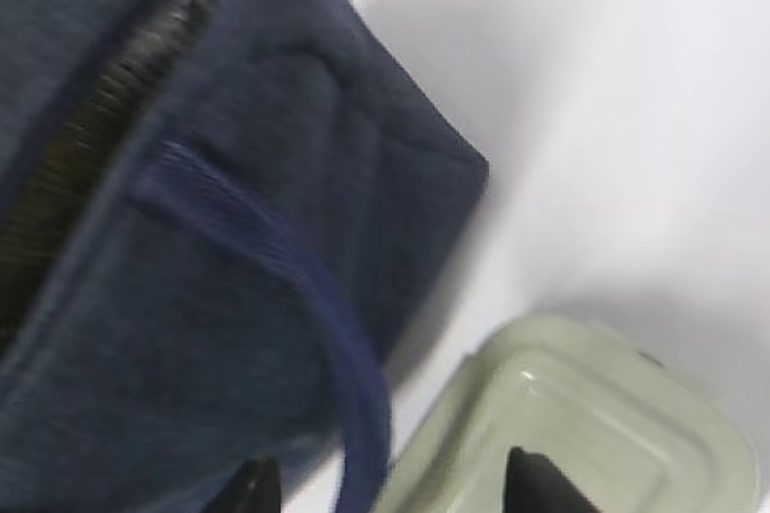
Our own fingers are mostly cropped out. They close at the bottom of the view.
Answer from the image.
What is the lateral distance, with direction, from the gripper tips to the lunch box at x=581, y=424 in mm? right by 69 millimetres
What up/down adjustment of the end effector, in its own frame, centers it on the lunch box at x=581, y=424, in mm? down by 62 millimetres
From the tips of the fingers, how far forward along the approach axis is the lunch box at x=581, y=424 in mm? 131 millimetres
